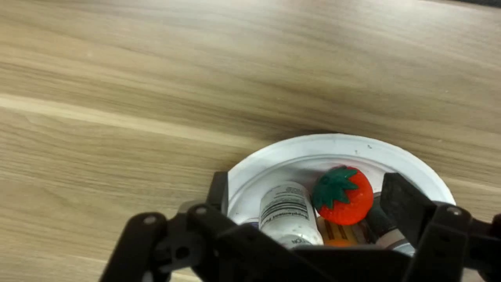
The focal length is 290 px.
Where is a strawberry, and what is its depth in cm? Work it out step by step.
Position in the image: (343, 197)
Edges: (326, 172), (360, 220)
Size in pixels = sqrt((360 - 326)^2 + (220 - 172)^2) = 59 px
True size: about 4.2 cm
Depth = focal length * true size / size in pixels = 290 * 4.2 / 59 = 20.6 cm
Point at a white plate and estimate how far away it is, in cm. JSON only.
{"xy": [296, 159], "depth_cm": 22.9}
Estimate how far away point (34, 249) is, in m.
0.301
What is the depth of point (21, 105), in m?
0.243
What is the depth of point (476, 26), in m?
0.196
